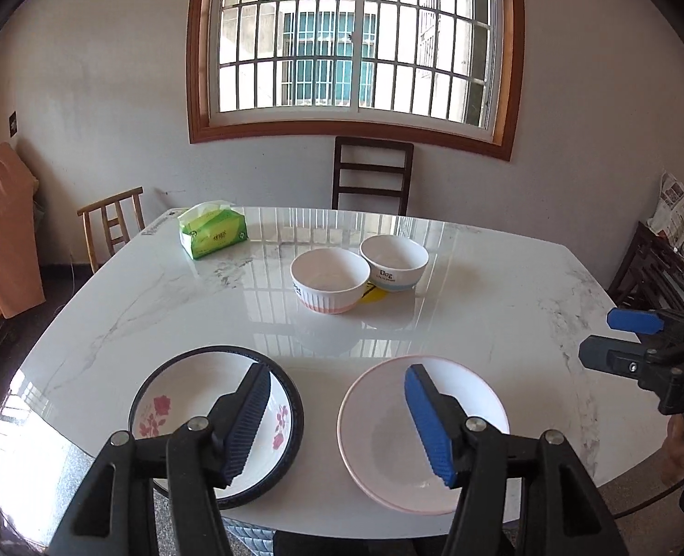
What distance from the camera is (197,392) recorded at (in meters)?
0.270

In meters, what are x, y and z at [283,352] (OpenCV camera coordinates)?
(-0.075, 0.096, 0.351)

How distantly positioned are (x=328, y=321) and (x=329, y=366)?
0.079 metres

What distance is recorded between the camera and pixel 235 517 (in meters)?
0.177

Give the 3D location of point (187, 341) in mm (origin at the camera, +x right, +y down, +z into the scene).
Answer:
(-218, 87, 351)

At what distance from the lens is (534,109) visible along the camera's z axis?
957 mm

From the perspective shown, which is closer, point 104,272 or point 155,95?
point 104,272

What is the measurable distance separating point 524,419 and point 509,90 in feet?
4.475

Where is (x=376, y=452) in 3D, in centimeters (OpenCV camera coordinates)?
(3.2, 15.9, 22.3)

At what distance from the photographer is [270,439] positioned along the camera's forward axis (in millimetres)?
236

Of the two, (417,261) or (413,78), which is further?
(413,78)

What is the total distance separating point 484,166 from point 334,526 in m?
1.416

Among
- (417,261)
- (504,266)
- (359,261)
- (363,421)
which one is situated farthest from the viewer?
(504,266)

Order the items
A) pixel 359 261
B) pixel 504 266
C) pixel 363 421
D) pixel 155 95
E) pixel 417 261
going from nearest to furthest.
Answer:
pixel 363 421
pixel 359 261
pixel 417 261
pixel 504 266
pixel 155 95

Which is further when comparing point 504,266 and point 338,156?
point 338,156

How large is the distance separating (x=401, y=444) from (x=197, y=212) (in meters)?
0.539

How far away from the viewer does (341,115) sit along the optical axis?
1.145 meters

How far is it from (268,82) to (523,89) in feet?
4.067

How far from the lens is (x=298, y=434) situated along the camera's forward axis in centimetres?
22.9

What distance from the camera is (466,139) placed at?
1.093m

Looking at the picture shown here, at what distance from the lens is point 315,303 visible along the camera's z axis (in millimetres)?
380

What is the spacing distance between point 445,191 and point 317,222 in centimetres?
83.6

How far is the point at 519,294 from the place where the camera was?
486 mm
